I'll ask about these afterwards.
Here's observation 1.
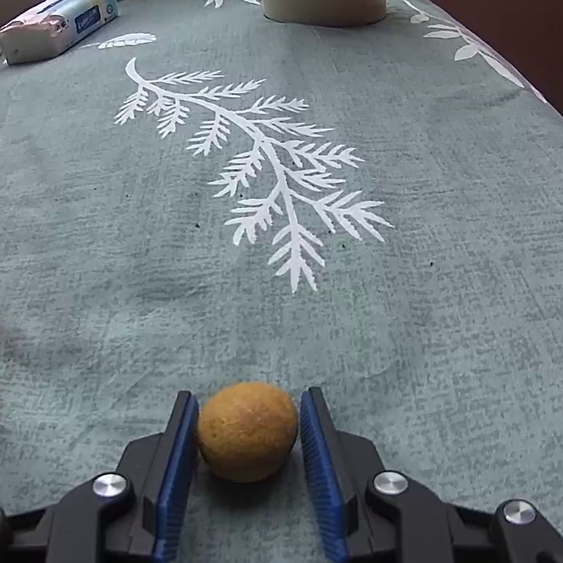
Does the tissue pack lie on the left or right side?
left
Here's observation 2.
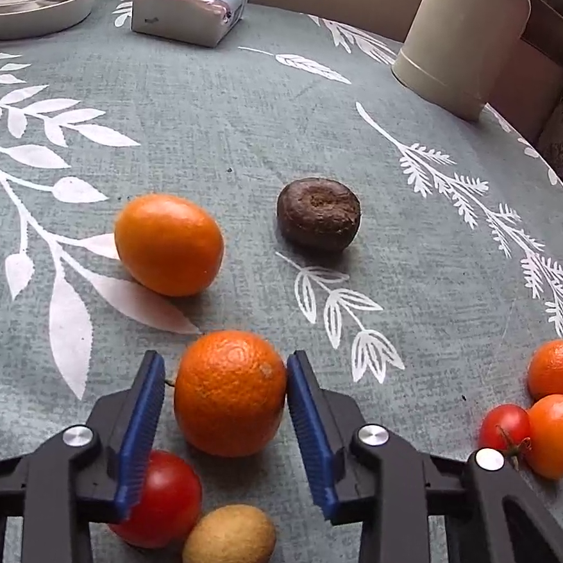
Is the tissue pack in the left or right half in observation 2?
left
